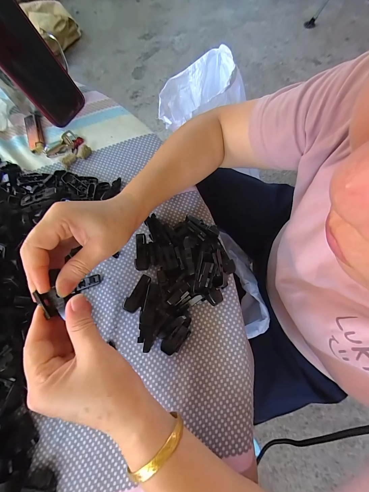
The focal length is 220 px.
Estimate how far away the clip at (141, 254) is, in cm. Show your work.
Opposite edges: (142, 233), (142, 270)
True size ≈ 4.9 cm
Size in pixels = 270 - 233 = 37 px
Distance = focal length · true size / size in pixels = 220 · 4.9 / 37 = 29.1 cm
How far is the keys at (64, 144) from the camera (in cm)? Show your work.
Opposite edges: (48, 157), (74, 133)
True size ≈ 5.7 cm
Size in pixels = √((74 - 48)² + (157 - 133)²) = 35 px
Distance = focal length · true size / size in pixels = 220 · 5.7 / 35 = 35.8 cm
